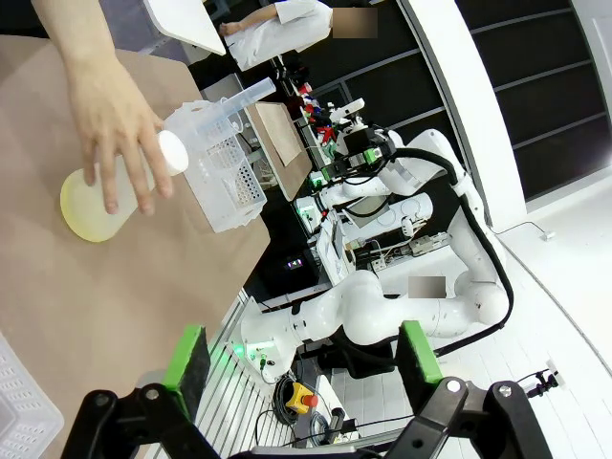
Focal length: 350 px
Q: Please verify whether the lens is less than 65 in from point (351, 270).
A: No
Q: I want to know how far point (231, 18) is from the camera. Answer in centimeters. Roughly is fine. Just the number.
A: 450
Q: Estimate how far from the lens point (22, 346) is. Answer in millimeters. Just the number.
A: 250
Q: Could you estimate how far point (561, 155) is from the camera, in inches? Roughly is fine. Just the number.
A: 169
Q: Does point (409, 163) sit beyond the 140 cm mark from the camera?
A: No
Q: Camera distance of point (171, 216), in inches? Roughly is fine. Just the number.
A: 24
